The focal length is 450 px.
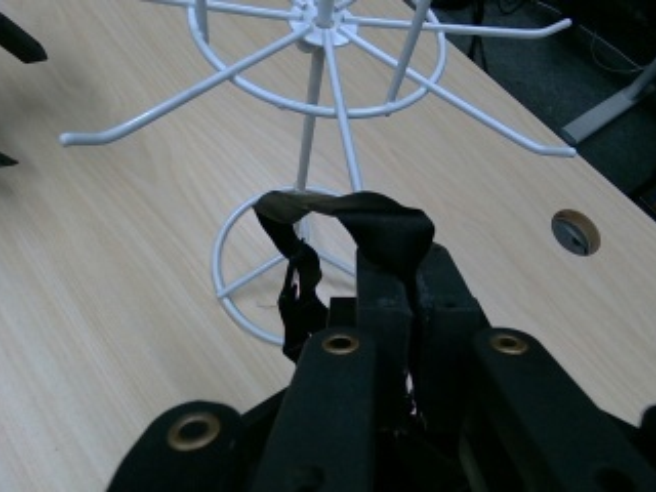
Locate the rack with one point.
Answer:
[320, 93]

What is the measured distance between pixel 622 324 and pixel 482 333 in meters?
0.362

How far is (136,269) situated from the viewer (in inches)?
13.02

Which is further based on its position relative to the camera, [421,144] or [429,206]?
[421,144]

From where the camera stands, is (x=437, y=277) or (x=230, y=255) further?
(x=230, y=255)

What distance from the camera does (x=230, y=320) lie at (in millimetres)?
321

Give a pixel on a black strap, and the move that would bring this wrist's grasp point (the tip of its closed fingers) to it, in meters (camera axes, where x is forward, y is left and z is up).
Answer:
(376, 230), offset (-0.020, 0.006, 0.010)

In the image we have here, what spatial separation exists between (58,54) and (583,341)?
0.518 metres

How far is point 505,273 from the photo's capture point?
1.200 ft

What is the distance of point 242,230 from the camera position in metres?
0.355

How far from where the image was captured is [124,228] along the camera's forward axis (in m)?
0.344

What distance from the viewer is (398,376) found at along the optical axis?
0.081 m

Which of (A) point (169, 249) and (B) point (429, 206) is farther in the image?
(B) point (429, 206)

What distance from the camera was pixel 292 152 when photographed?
1.296ft

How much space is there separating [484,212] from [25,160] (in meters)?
0.379

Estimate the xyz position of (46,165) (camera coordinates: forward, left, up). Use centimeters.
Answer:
(36.3, 22.0, 6.4)

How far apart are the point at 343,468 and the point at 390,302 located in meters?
0.037

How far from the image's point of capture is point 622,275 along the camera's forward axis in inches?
14.93

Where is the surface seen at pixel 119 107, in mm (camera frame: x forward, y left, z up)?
(397, 179, 120)
